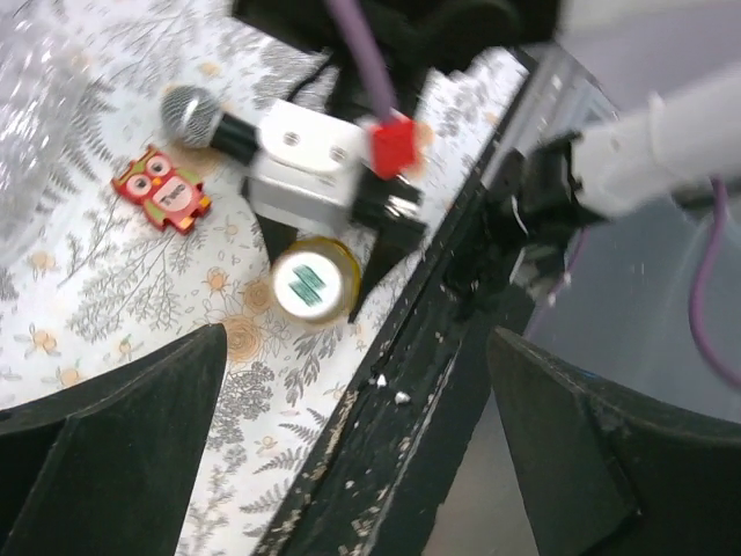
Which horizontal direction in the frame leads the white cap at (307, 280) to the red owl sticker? Left
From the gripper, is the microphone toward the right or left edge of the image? Left
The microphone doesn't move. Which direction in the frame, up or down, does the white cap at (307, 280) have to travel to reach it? Up
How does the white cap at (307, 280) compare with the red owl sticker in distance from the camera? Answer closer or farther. Closer
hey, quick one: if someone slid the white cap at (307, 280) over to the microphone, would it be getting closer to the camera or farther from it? Farther
